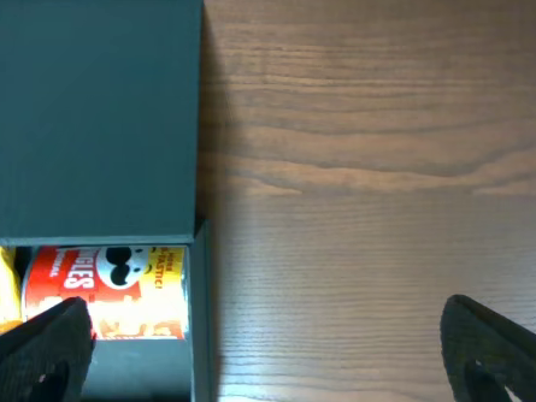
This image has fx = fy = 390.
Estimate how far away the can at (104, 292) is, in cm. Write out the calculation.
Physical span ≈ 9.8 cm
Edges: (22, 292), (184, 292)
Span in the image = 184 − 22 = 162 px
Depth = focal length × physical span / span in the image = 390 × 9.8 / 162 = 23.6 cm
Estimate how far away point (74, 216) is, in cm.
22.3
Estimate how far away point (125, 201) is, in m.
0.227
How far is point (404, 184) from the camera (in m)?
0.309
